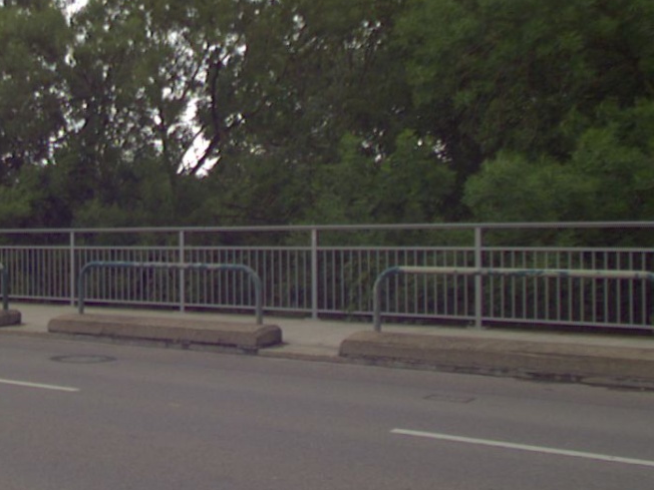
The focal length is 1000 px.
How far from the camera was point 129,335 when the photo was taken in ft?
40.9

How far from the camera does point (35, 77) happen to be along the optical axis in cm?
1758

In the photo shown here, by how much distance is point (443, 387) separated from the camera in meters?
9.80

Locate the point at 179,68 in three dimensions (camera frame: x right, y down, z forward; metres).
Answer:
(-3.11, -3.64, 21.19)

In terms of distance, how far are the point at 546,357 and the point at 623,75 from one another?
9.86 m

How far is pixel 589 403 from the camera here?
9092 millimetres

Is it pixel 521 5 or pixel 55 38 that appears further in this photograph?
pixel 55 38

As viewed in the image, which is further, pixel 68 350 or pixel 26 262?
pixel 26 262

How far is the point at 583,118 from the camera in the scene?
16.8m

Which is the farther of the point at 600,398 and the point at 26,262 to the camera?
the point at 26,262

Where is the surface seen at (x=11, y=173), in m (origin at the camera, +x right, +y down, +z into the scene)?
(-6.95, -1.54, 21.50)

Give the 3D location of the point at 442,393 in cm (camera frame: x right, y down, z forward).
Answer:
(96, 127, 947)

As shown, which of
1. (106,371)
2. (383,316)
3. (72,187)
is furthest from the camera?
(72,187)

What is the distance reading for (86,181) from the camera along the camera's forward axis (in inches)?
784

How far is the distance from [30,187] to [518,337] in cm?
1036

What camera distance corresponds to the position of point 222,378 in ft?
32.5

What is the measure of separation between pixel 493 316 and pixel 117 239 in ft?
24.0

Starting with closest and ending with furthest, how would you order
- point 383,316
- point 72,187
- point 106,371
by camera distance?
point 106,371 < point 383,316 < point 72,187

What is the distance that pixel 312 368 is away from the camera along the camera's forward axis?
1074 cm

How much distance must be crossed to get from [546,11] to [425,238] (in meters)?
4.95

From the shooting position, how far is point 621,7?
17.8 meters

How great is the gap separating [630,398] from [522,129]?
10622 mm

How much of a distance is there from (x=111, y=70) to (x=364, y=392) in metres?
13.2
